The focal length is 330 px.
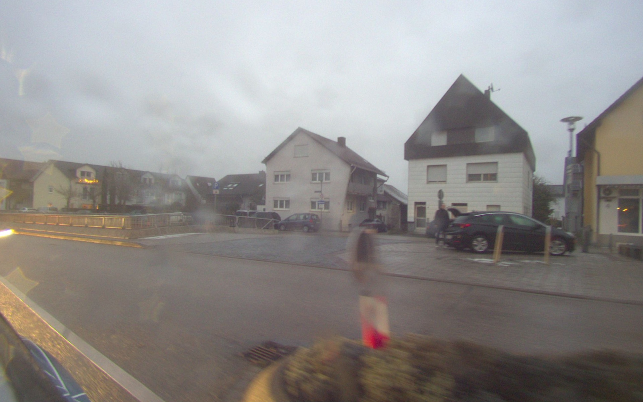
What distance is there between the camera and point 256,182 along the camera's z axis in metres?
54.6

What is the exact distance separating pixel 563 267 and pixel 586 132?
17.8 meters

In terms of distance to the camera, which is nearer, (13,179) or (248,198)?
(248,198)

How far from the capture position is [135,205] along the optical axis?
2208 inches

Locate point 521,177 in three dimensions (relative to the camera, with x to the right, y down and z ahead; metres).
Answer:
(14.88, -1.61, 24.19)

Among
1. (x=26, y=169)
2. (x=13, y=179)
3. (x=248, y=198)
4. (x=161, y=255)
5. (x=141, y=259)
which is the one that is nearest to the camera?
(x=141, y=259)

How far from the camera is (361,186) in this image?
1312 inches

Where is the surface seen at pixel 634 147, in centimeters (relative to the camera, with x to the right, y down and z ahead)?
(1867, -299, 1960)

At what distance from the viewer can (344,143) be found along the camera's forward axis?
39801 millimetres

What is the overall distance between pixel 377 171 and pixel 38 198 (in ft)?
197

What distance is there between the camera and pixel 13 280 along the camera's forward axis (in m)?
7.03

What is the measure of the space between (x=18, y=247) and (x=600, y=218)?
29864 mm

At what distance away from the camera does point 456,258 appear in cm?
943

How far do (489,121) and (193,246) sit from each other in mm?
23125

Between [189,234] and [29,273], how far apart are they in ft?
30.0

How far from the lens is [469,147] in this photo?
26.1 meters

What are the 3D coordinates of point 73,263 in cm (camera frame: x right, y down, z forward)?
(-663, 169, 910)

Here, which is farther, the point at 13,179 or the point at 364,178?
the point at 13,179

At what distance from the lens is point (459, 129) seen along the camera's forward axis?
26.8 meters

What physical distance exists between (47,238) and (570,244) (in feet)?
75.4

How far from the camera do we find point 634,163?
771 inches

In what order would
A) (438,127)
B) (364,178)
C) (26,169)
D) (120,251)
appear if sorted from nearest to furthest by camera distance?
1. (120,251)
2. (438,127)
3. (364,178)
4. (26,169)
